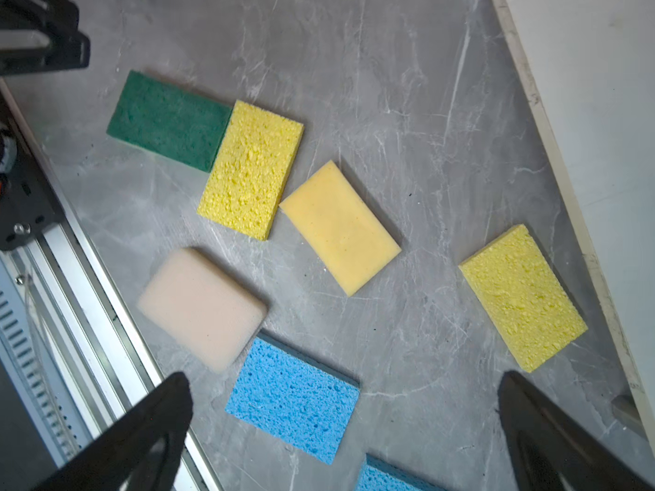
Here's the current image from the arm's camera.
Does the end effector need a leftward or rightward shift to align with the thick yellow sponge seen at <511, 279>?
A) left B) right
B)

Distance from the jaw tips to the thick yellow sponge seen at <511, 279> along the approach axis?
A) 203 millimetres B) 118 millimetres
A)

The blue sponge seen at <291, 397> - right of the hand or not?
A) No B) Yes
A)

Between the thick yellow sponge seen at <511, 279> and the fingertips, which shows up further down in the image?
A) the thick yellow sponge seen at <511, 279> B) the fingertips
B)

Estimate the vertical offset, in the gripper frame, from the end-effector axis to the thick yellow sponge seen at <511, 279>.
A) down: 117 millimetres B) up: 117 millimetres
A)

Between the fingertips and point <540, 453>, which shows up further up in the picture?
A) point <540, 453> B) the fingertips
B)

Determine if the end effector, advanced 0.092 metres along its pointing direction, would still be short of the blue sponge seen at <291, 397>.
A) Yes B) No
A)

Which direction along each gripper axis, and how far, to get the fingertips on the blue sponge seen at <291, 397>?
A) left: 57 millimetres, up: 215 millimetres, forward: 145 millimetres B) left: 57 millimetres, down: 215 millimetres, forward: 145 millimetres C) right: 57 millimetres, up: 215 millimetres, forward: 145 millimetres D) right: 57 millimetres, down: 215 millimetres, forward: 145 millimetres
B)

